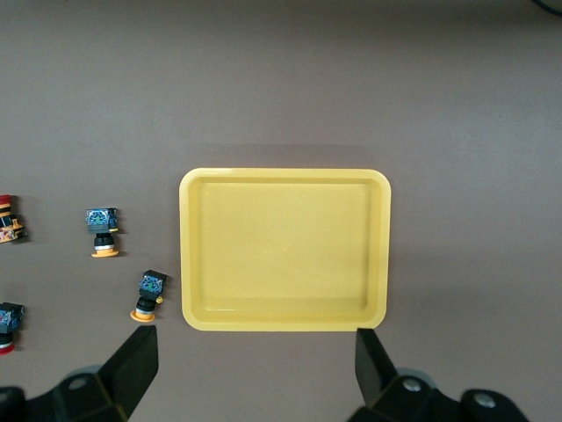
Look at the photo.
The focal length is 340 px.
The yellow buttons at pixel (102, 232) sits 54 centimetres from the camera.
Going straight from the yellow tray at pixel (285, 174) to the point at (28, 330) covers 52 centimetres.
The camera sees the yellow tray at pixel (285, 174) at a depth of 54 centimetres.
